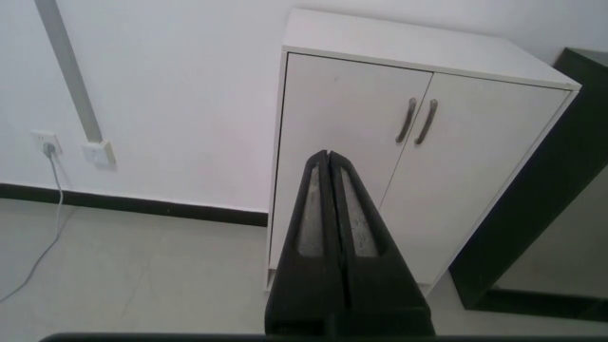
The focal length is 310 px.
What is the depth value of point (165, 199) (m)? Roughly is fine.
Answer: roughly 1.01 m
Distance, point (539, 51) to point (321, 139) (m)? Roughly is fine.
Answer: roughly 0.57 m
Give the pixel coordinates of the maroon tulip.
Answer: The camera can't see the maroon tulip from here.
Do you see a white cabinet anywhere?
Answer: yep
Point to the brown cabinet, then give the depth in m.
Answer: I can't find the brown cabinet in this picture.
